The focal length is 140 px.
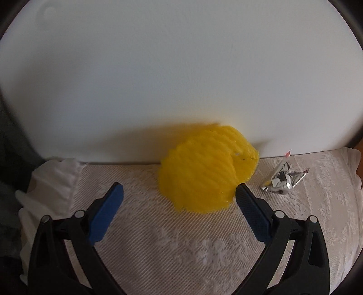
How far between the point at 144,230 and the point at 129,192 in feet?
0.143

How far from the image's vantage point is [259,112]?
0.122 m

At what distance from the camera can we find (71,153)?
0.154m

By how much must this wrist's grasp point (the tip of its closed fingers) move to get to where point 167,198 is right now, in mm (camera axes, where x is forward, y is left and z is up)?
(1, 12, -15)

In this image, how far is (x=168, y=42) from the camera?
0.242ft

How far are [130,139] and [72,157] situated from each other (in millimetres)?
98

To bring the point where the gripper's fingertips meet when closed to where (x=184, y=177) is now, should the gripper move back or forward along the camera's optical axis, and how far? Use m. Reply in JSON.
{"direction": "back", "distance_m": 0.028}

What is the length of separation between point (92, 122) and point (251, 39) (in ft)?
0.524

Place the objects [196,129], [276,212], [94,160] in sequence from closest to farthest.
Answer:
[276,212] → [196,129] → [94,160]

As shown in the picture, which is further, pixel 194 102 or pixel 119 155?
pixel 119 155

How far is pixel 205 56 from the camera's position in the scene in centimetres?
8.2

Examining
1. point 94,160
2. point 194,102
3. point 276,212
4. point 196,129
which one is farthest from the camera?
point 94,160

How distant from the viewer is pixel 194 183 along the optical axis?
0.101 metres

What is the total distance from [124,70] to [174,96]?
1.76 inches

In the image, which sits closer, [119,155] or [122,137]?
[122,137]

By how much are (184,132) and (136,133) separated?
0.161 ft

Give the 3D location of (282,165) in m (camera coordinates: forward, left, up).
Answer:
(0.120, -0.111, -0.018)

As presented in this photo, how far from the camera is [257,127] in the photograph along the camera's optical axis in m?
0.138

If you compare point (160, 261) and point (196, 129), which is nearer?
point (160, 261)

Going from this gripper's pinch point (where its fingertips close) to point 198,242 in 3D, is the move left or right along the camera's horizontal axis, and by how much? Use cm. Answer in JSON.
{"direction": "right", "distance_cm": 1.8}

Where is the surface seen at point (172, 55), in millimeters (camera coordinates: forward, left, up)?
(81, 5, 64)

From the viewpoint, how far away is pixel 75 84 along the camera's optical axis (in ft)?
0.286

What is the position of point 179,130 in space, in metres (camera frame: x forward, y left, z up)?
(0.140, -0.001, 0.018)

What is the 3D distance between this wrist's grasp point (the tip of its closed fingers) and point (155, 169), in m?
0.036

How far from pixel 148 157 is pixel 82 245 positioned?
132 millimetres

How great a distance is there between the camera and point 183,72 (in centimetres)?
9.2

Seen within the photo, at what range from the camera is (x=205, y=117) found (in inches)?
5.03
